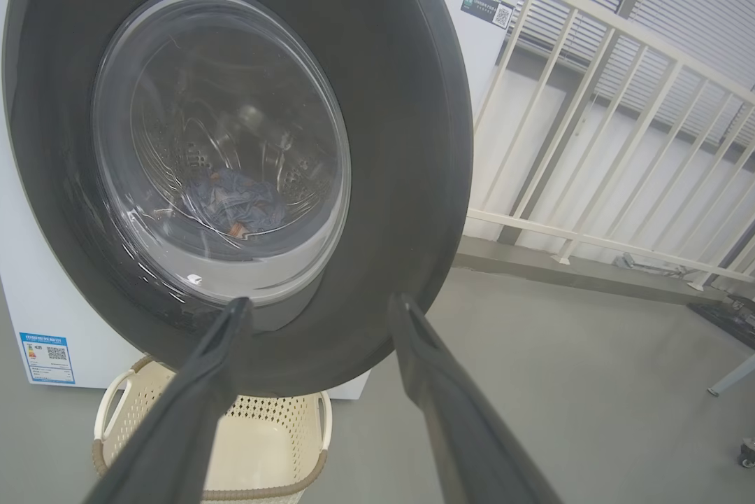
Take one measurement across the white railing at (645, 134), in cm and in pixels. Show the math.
Actual span: about 88.7 cm
Edges: (594, 245), (683, 52)
Span in pixels = sqrt((683 - 594)^2 + (245 - 52)^2) = 213 px
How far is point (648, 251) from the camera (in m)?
1.717
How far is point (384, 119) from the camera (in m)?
0.245
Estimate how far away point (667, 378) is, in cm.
104.6
